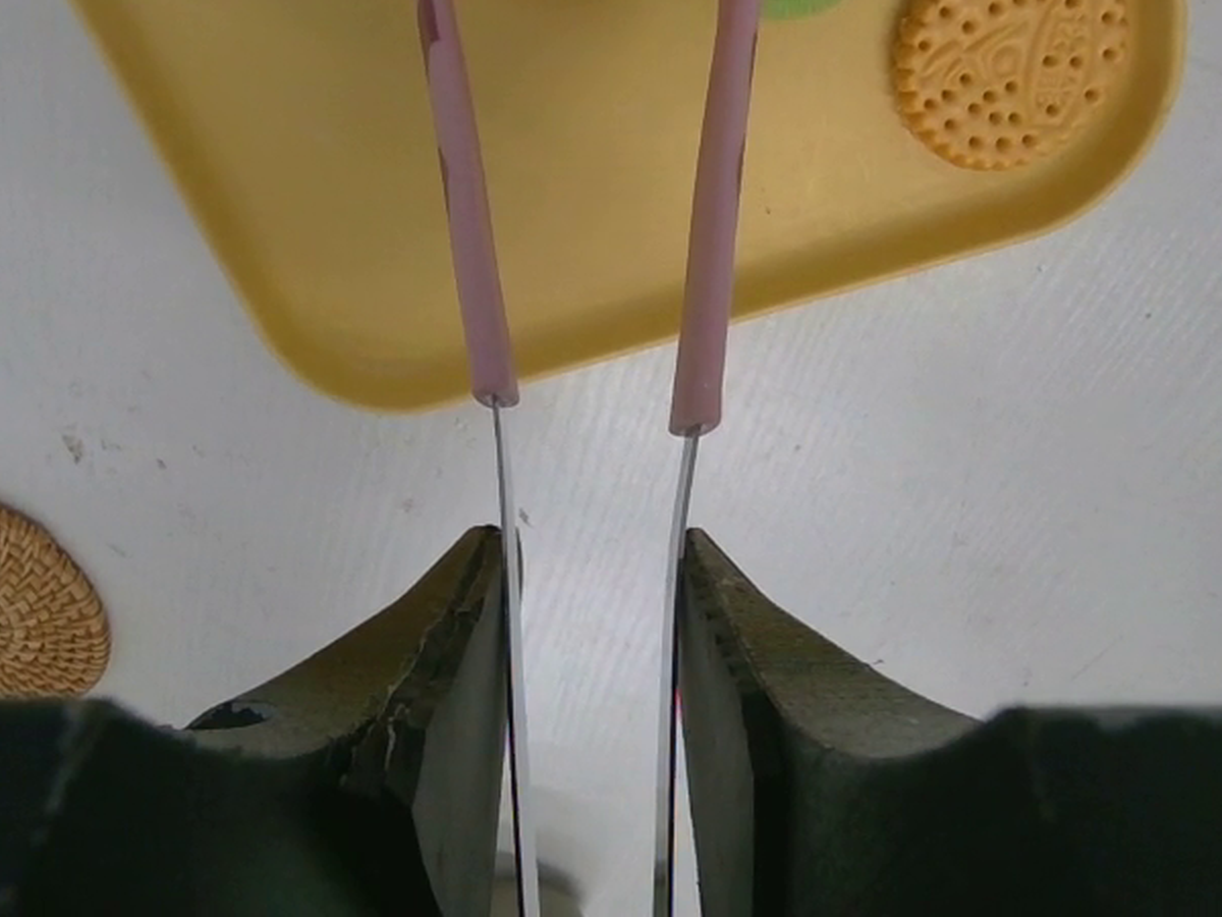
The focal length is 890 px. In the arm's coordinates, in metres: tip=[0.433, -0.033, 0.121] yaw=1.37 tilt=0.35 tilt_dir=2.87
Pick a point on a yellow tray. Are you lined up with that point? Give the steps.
Yellow tray: pixel (253, 29)
Going straight down, the gripper lands at: (592, 325)
Error right in the picture ≈ -0.075 m
Error up in the picture ≈ 0.072 m
Picture right, in the arm's axes = (cos(yaw), sin(yaw)) = (cos(1.37), sin(1.37)) = (0.199, 0.980)
Picture up, in the arm's axes = (-sin(yaw), cos(yaw)) = (-0.980, 0.199)
Move = error right × picture right + error up × picture up = -0.075 × (0.199, 0.980) + 0.072 × (-0.980, 0.199) = (-0.085, -0.059) m
Goal = tip + move = (0.433, -0.033) + (-0.085, -0.059) = (0.348, -0.092) m
Length of the move = √((-0.085)² + (-0.059)²) = 0.103 m
Lined up (within 0.02 m)? 0.103 ≥ 0.02, so no
